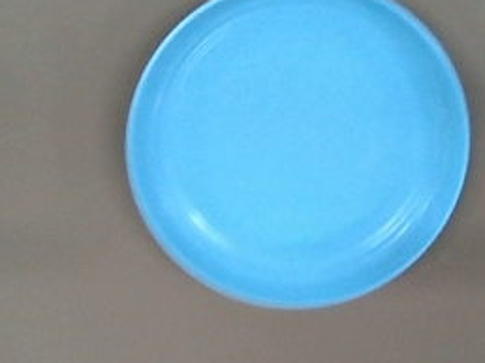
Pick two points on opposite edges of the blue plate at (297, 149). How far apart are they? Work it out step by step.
Physical size ≈ 19.8 cm
Edges: (126, 142), (469, 142)
Size in the image = 469 - 126 = 343 px
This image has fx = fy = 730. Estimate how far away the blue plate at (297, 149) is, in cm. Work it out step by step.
Distance = focal length · physical size / size in the image = 730 · 19.8 / 343 = 42.1 cm
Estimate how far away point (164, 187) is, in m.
0.441
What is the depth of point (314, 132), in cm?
43.0
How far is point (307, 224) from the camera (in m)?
0.453
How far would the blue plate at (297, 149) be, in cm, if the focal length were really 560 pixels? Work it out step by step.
Distance = focal length · physical size / size in the image = 560 · 19.8 / 343 = 32.3 cm
